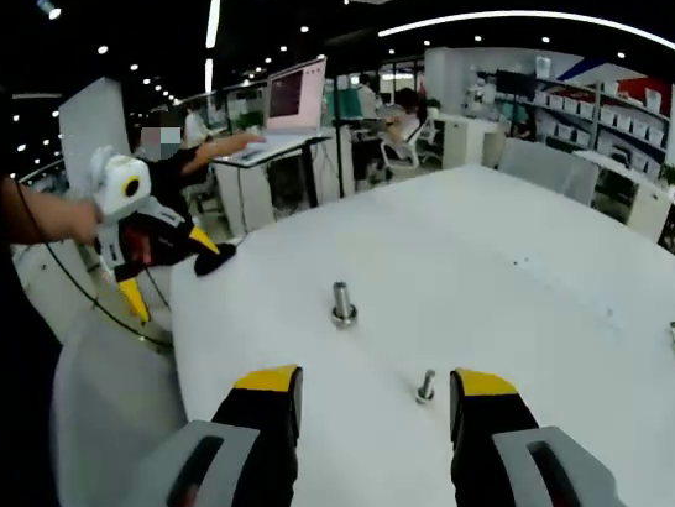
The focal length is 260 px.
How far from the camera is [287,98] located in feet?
2.641

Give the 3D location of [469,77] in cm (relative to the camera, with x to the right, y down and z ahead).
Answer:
(214.2, -304.6, 332.0)

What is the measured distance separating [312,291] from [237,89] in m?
5.088

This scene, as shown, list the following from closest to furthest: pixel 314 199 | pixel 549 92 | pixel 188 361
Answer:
pixel 188 361 → pixel 314 199 → pixel 549 92

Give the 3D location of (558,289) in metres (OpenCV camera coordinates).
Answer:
(0.386, 0.063, 0.339)

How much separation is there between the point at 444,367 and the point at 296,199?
2513 mm

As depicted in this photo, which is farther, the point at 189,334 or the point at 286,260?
the point at 286,260

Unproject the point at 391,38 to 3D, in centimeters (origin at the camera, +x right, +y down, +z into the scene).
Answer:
(89.9, -416.5, 374.9)

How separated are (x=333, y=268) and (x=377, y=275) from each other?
0.268 feet

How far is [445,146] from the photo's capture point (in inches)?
112.54

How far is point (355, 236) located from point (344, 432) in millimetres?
399

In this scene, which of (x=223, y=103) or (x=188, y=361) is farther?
(x=223, y=103)

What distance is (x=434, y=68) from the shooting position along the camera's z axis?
11.970 ft

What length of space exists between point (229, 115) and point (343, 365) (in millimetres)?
5020

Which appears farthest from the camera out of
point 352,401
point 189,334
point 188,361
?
point 189,334

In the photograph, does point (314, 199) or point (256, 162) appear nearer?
point (256, 162)

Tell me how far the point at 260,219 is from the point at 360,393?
6.613 feet

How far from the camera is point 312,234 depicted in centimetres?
59.1

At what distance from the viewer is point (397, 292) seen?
1.314ft

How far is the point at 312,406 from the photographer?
259mm

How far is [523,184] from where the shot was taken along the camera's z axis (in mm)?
778

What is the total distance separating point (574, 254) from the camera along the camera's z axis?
410 mm

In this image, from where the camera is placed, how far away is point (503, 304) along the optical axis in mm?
340
